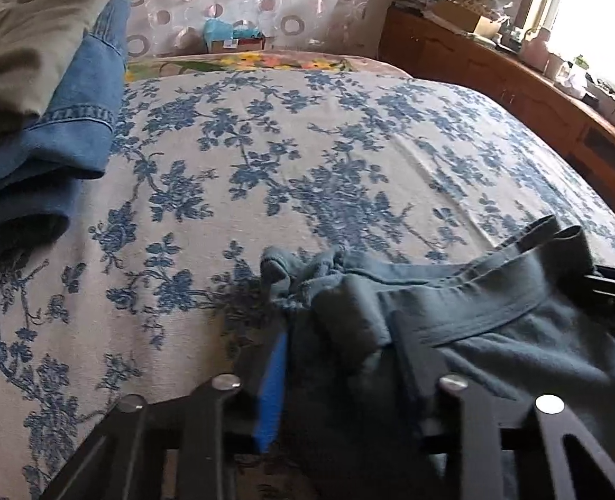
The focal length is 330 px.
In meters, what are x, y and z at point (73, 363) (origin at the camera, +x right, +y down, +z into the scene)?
(-0.106, 0.050, 0.113)

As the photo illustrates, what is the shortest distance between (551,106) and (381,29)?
4.474 feet

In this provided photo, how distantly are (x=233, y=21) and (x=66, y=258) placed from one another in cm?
202.8

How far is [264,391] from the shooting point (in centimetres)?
7.7

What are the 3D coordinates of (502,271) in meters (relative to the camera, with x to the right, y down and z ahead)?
(0.104, 0.012, 0.155)

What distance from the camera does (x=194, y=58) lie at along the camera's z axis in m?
1.070

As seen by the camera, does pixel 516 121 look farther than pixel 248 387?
Yes

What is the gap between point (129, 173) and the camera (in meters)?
0.198

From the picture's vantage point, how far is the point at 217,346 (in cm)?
13.3

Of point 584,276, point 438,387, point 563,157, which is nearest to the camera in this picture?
point 438,387

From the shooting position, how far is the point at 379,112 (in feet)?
0.991

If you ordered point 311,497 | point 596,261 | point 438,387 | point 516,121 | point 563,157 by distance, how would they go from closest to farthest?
point 438,387, point 311,497, point 596,261, point 516,121, point 563,157

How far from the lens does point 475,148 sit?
288mm

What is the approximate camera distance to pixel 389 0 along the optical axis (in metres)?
1.727

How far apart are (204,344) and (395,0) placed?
2.452m

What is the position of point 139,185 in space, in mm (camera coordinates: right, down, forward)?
(-110, -41, 192)

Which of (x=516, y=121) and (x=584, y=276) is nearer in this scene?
(x=584, y=276)

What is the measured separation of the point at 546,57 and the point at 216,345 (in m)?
1.893

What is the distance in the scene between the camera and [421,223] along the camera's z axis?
201 mm

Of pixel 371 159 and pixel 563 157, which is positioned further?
pixel 563 157

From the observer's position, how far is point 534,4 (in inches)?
45.86

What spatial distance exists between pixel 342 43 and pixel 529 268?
87.15 inches

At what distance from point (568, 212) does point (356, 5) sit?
2130mm
